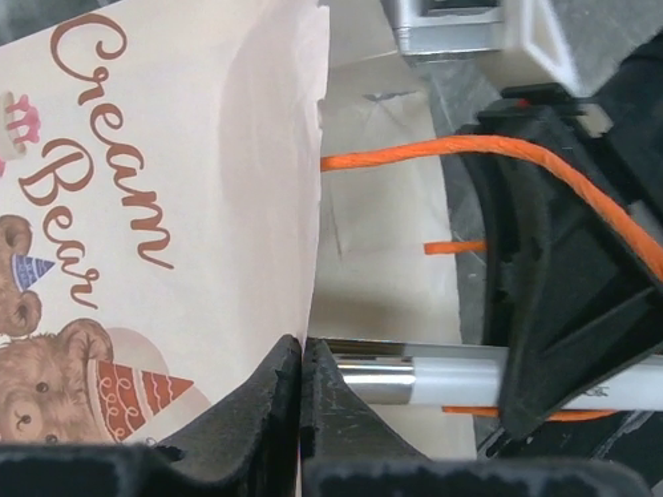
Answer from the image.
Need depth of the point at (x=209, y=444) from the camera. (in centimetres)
The depth is 7.8cm.

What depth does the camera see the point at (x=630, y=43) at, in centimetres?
Estimated at 43.8cm.

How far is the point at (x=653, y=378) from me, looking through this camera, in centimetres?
About 23.2cm.

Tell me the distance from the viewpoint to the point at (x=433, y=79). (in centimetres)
Somewhere near 40.6cm.

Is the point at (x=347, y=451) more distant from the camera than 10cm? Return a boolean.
False

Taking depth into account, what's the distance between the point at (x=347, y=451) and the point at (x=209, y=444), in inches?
Close to 0.8in.

